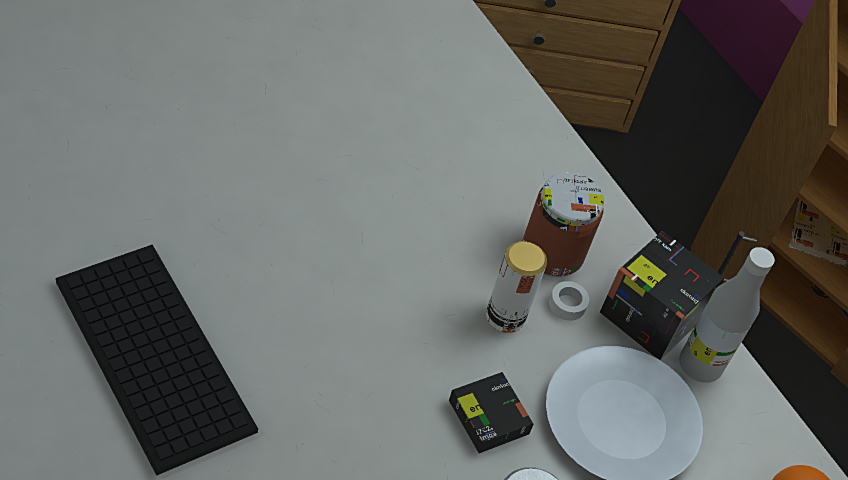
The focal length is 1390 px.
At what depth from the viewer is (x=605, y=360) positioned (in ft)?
5.84

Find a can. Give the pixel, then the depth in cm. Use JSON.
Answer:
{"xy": [516, 286], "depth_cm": 171.5}

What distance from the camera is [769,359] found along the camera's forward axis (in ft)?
9.53

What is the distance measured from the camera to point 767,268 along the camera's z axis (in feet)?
5.36

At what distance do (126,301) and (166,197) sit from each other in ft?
0.62

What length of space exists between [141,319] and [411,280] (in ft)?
1.17

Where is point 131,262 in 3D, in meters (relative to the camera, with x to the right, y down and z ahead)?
(-0.370, 0.028, 1.754)

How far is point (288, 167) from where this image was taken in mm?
1913

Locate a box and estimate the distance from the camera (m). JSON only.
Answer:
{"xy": [490, 412], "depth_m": 1.689}

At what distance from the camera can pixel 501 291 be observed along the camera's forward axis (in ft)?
5.71

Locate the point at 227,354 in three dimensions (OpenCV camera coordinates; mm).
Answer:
(-243, 141, 1712)

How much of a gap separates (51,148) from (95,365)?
35.3 centimetres

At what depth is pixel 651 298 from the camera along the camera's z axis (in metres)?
1.75

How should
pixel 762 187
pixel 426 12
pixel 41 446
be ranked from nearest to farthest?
pixel 41 446 → pixel 426 12 → pixel 762 187

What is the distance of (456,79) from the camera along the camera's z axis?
207.0 centimetres

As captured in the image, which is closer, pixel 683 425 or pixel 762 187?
pixel 683 425

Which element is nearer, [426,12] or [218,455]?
[218,455]

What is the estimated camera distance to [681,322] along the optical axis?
174.7 cm

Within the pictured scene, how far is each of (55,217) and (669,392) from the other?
82.3 cm
